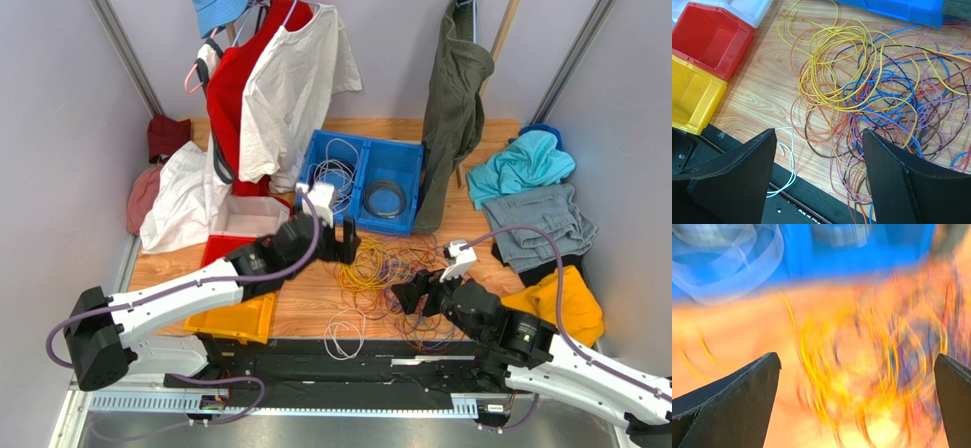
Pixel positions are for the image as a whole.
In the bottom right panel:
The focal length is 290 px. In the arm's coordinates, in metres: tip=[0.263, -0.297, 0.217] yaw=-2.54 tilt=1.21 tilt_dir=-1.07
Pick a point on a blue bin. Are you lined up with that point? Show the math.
Blue bin: at (786, 227)
Where the gripper would land if lowered vertically: (812, 395)
Error right in the image ≈ -0.044 m
Error up in the image ≈ 0.138 m
Image right, in the arm's axes = (cos(yaw), sin(yaw)) = (cos(-2.54), sin(-2.54)) = (-0.824, -0.566)
Image up, in the arm's axes = (-sin(yaw), cos(yaw)) = (0.566, -0.824)
Move = error right * image right + error up * image up = -0.044 * (-0.824, -0.566) + 0.138 * (0.566, -0.824) = (0.114, -0.089) m
Target = tip + move = (0.263, -0.297) + (0.114, -0.089) = (0.377, -0.386) m
Distance to move = sqrt(0.114^2 + (-0.089)^2) = 0.145 m
Lined up (within 0.02 m)? 0.145 >= 0.02, so no
